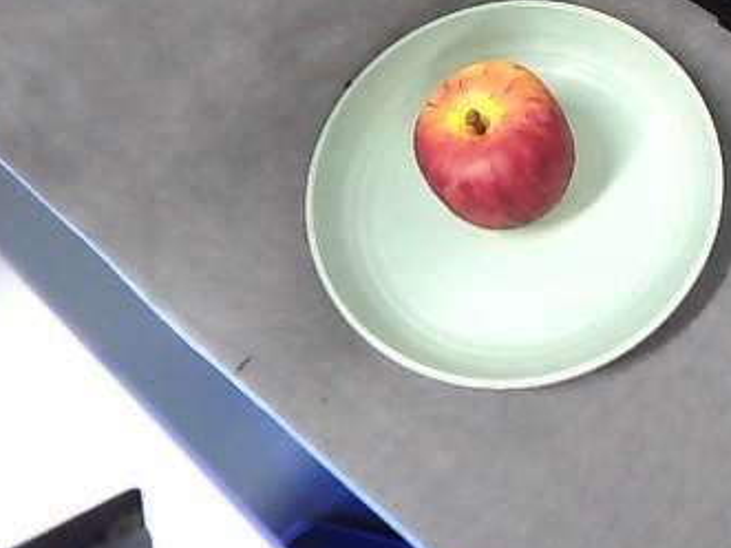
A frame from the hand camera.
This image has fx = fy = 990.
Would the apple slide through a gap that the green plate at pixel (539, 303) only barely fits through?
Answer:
Yes.
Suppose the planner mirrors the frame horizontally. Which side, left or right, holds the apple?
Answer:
Left.
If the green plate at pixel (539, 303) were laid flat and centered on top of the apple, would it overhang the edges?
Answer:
Yes.
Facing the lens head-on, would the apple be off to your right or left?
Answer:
Left.
